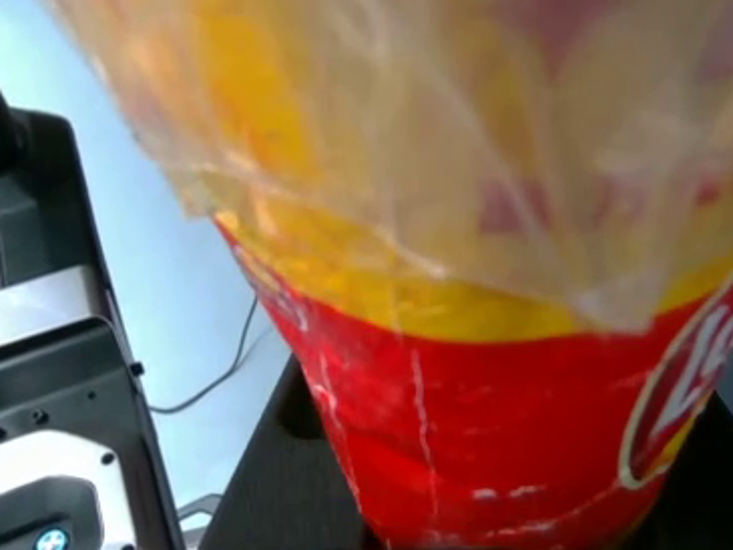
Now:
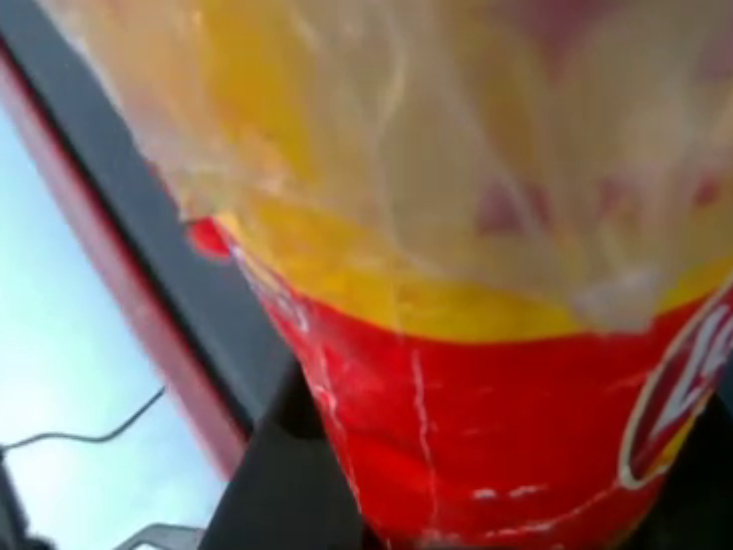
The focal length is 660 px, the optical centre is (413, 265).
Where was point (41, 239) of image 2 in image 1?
[135, 218]
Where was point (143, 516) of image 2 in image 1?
[198, 491]
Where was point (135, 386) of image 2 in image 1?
[206, 366]
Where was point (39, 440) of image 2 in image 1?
hidden
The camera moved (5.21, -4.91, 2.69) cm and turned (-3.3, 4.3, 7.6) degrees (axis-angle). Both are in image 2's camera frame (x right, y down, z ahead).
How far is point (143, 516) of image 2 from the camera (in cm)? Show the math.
Same point in image 1: (198, 491)
Lens distortion: small
Corrected for the turn = (198, 491) rotated by (3.3, -4.3, -7.6) degrees = (177, 484)
Parallax in x = 177 - 143 = 34 px
Pixels from centre = 177 - 413 = -236 px
Depth = (focal length * move right - pixels from centre * move ahead) / parallax = (660 * 5.21 - (-236) * 2.69) / 34 = (3438.6 - (-634.84)) / 34 = 4073.44 / 34 = 119.8 cm
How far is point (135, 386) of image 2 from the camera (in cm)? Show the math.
Same point in image 1: (206, 366)
Lens distortion: small
Corrected for the turn = (206, 366) rotated by (3.3, -4.3, -7.6) degrees = (165, 360)
Parallax in x = 165 - 135 = 30 px
Pixels from centre = 165 - 413 = -248 px
Depth = (focal length * move right - pixels from centre * move ahead) / parallax = (660 * 5.21 - (-248) * 2.69) / 30 = (3438.6 - (-667.12)) / 30 = 4105.72 / 30 = 136.9 cm
